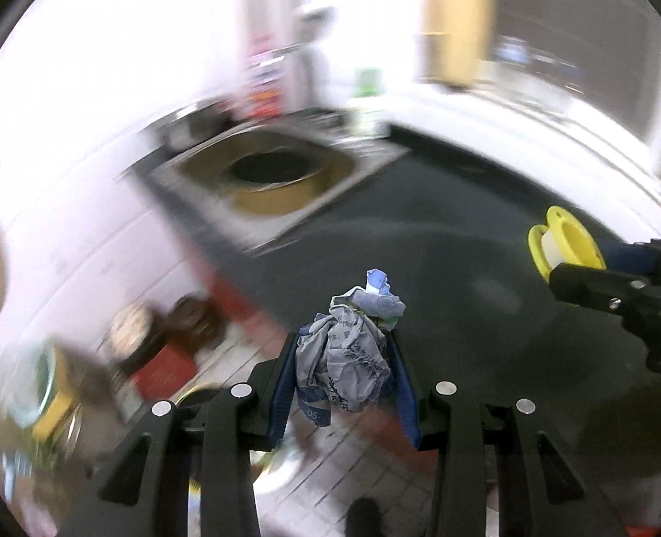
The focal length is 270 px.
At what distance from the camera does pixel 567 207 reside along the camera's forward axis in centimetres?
39.2

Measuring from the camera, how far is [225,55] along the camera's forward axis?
2.195 feet

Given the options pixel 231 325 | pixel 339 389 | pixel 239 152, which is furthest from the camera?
pixel 231 325

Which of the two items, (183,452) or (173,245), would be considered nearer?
(183,452)

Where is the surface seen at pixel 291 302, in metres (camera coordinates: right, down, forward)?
(-0.045, 0.040, 0.316)

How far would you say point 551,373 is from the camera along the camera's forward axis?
0.23 meters

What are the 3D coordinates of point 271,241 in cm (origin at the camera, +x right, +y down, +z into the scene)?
(-8.3, -3.8, 37.8)

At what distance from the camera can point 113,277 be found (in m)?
0.77

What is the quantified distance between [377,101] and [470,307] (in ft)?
1.65

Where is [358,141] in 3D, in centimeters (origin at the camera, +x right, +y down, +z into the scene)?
(6.3, -29.3, 58.1)

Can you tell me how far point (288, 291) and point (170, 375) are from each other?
87.1cm

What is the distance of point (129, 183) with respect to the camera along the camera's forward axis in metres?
0.68

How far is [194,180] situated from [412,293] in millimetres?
488

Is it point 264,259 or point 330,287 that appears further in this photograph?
point 264,259

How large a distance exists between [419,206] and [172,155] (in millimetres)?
662

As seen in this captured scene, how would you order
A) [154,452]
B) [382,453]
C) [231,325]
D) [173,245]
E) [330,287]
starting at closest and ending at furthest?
[154,452]
[330,287]
[382,453]
[173,245]
[231,325]

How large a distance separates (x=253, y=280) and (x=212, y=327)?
2.552 ft

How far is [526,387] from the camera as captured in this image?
0.742ft

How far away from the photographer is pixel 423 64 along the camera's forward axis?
43.7 centimetres

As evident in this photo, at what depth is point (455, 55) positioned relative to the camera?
37.0 centimetres

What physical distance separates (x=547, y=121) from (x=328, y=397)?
1.946 feet

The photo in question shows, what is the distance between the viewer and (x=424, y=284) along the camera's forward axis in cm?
32.6
